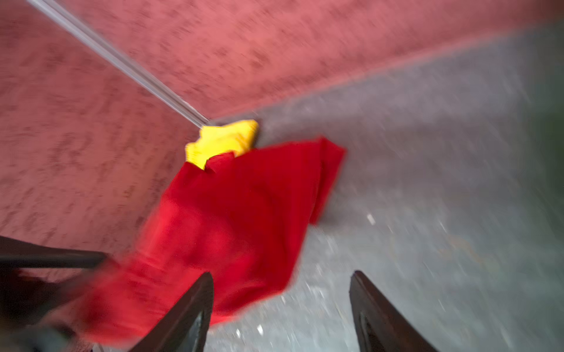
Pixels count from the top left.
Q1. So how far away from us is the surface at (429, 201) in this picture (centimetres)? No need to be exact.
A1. 26 centimetres

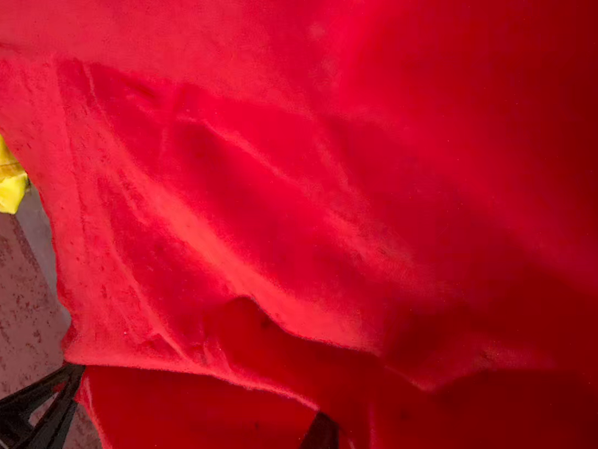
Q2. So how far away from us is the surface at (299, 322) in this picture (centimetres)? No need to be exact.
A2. 9 centimetres

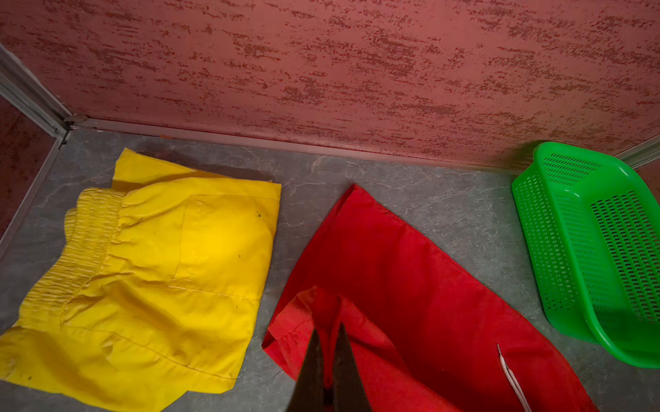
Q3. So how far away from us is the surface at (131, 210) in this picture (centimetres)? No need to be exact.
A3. 32 centimetres

